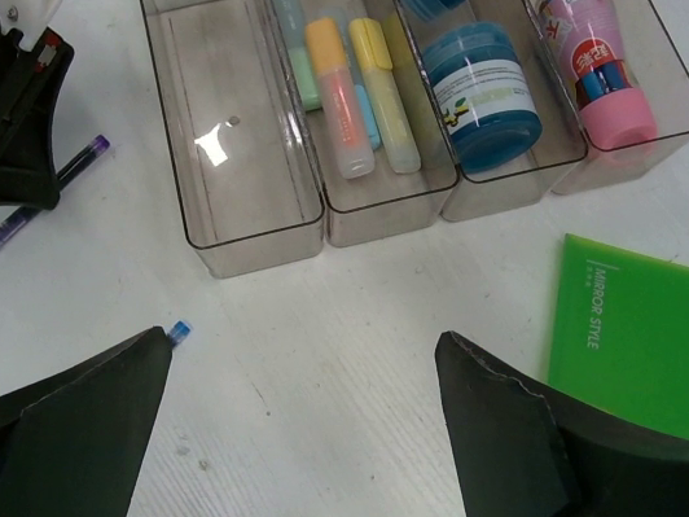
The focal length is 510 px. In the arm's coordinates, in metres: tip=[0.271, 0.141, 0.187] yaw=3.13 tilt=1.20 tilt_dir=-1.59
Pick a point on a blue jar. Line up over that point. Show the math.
Blue jar: pixel (485, 92)
Going straight down, the gripper lands at: (306, 400)
Gap right in the picture: about 0.102 m
Gap up in the picture: about 0.169 m
Picture right, in the arm's axes = (cos(yaw), sin(yaw)) = (cos(3.13), sin(3.13)) = (-1.000, 0.012)
Picture up, in the arm's axes = (-sin(yaw), cos(yaw)) = (-0.012, -1.000)
Move = gap right * picture right + gap up * picture up = 0.102 * (-1.000, 0.012) + 0.169 * (-0.012, -1.000) = (-0.104, -0.168) m
Goal = tip + move = (0.271, 0.141) + (-0.104, -0.168) = (0.167, -0.027) m
Length of the move = sqrt((-0.104)^2 + (-0.168)^2) = 0.198 m
Lined up before the move (within 0.02 m)? 0.198 >= 0.02, so no
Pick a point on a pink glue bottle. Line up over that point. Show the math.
Pink glue bottle: pixel (595, 60)
Going straight down, the gripper lands at: (306, 400)
Gap right in the picture: about 0.186 m
Gap up in the picture: about 0.214 m
Picture right, in the arm's axes = (cos(yaw), sin(yaw)) = (cos(3.13), sin(3.13)) = (-1.000, 0.012)
Picture up, in the arm's axes = (-sin(yaw), cos(yaw)) = (-0.012, -1.000)
Move = gap right * picture right + gap up * picture up = 0.186 * (-1.000, 0.012) + 0.214 * (-0.012, -1.000) = (-0.189, -0.212) m
Goal = tip + move = (0.271, 0.141) + (-0.189, -0.212) = (0.082, -0.071) m
Length of the move = sqrt((-0.189)^2 + (-0.212)^2) = 0.284 m
Lined up before the move (within 0.02 m)? 0.284 >= 0.02, so no
